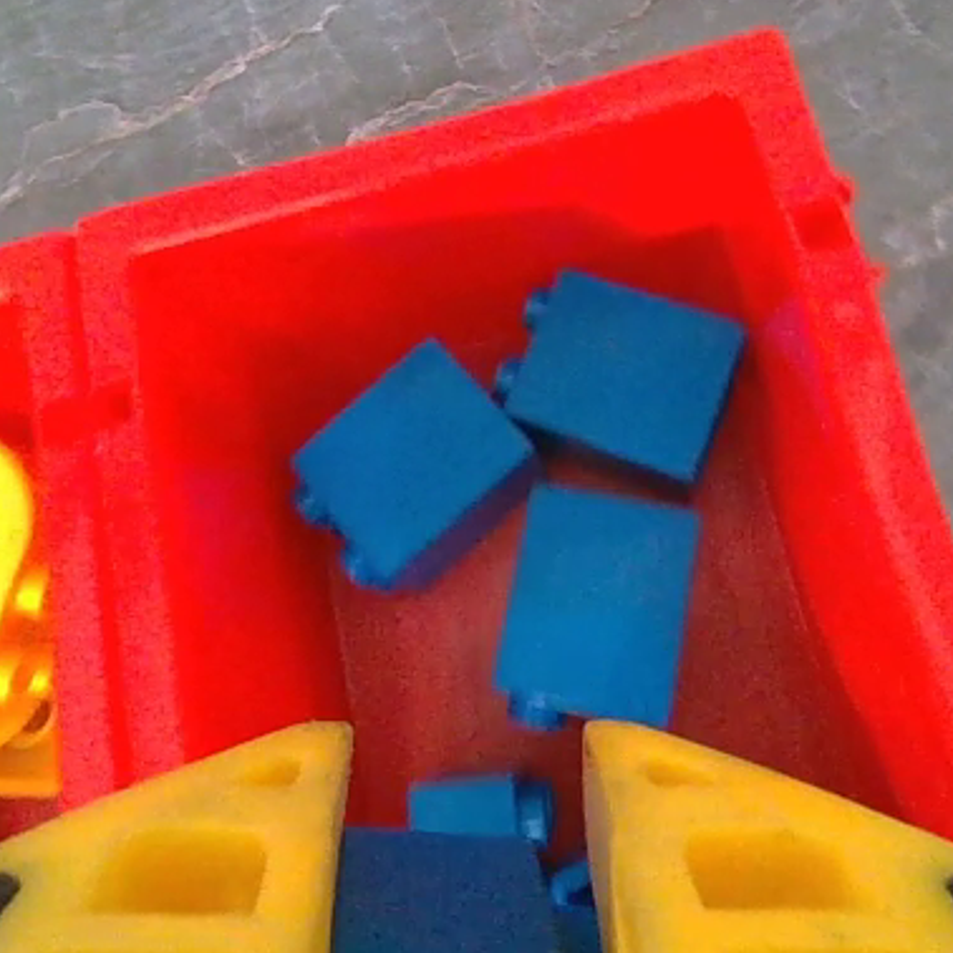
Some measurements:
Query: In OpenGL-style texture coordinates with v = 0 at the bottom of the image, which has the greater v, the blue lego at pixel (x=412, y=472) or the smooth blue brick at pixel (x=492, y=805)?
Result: The blue lego
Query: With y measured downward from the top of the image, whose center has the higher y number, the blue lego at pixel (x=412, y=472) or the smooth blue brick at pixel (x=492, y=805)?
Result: The smooth blue brick
